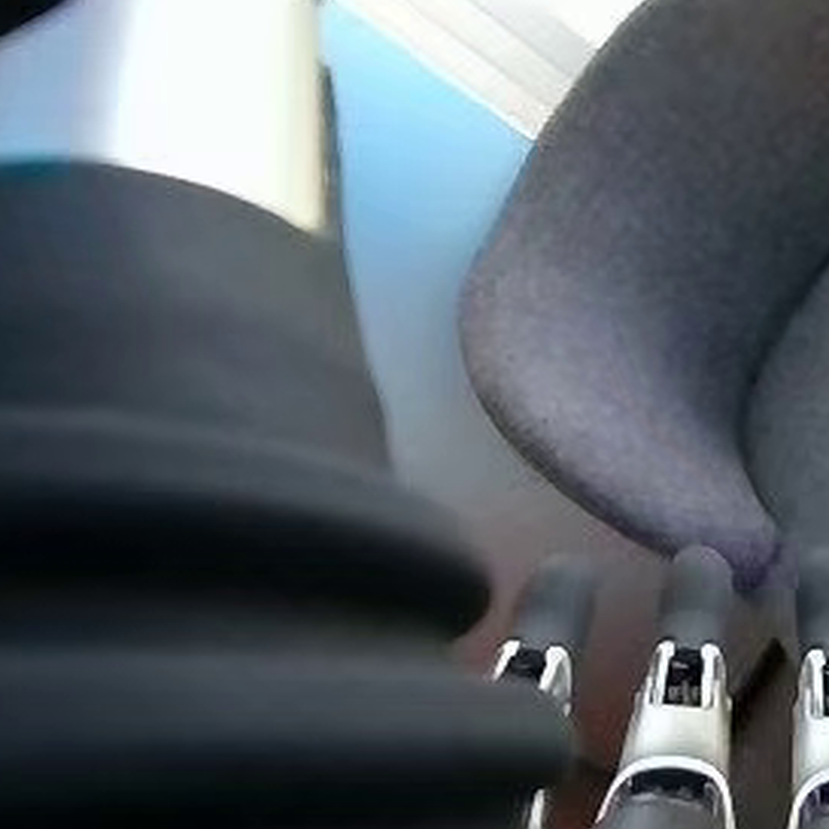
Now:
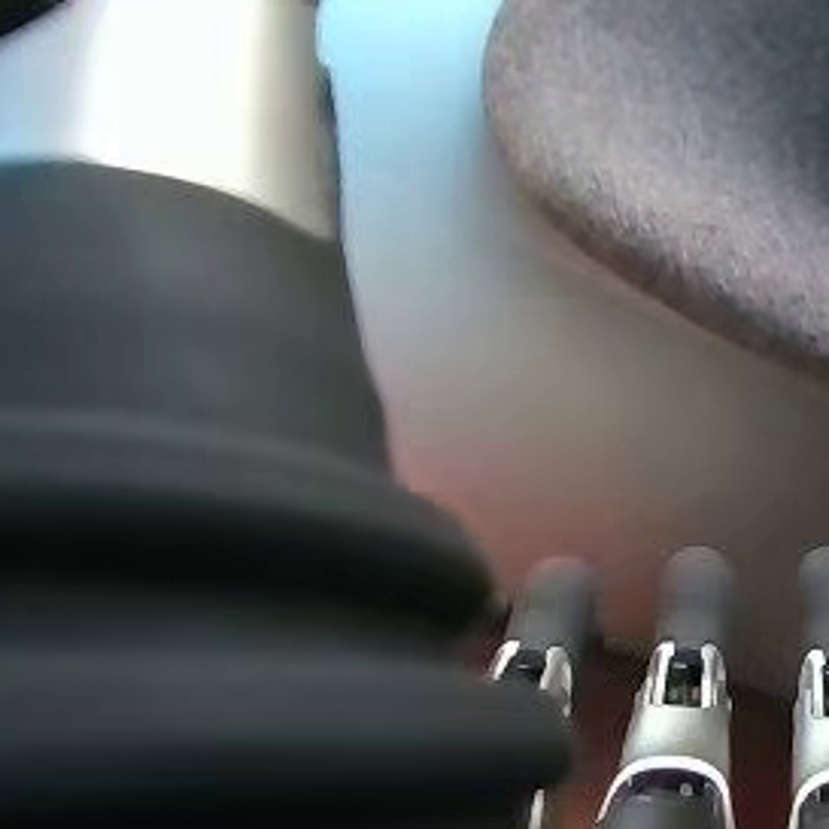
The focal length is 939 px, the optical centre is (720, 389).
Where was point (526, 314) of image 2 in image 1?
[479, 457]
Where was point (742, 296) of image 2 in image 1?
[595, 486]
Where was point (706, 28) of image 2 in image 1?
[630, 269]
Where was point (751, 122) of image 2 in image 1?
[653, 341]
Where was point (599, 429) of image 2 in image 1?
[528, 553]
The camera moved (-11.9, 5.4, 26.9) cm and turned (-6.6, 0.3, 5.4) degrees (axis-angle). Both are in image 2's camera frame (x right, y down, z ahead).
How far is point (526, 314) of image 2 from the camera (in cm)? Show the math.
Match in image 1: (479, 457)
Lens distortion: small
With the camera's turn undone = (479, 457) rotated by (6.6, -0.3, -5.4) degrees = (477, 371)
Parallax in y = 371 - 314 = 57 px
Pixels from centre = 371 - 389 = -18 px
Depth = (focal length × move down - pixels from centre × move ahead) / parallax = (939 × 5.4 - (-18) × 26.9) / 57 = (5070.6 - (-484.2)) / 57 = 5554.8 / 57 = 97.5 cm
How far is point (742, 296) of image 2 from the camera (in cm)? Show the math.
Match in image 1: (595, 486)
Lens distortion: small
With the camera's turn undone = (595, 486) rotated by (6.6, -0.3, -5.4) degrees = (595, 389)
Parallax in x = 595 - 742 = -147 px
Pixels from centre = 595 - 720 = -125 px
Depth = (focal length × move right - pixels from centre × move ahead) / parallax = (939 × (-11.9) - (-125) × 26.9) / (-147) = (-11174.1 - (-3362.5)) / (-147) = -7811.6 / (-147) = 53.1 cm
